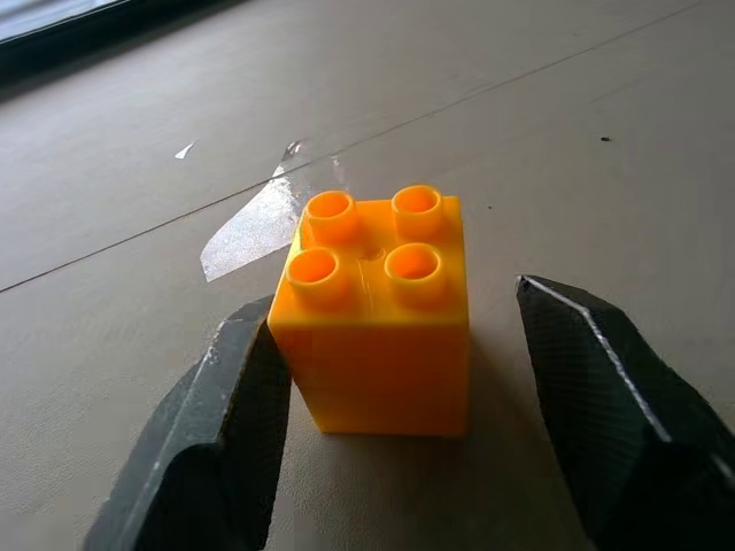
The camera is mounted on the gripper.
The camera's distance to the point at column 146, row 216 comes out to 170 millimeters.
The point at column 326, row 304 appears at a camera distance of 77 millimeters.
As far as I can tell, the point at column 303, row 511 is 92 millimeters from the camera.
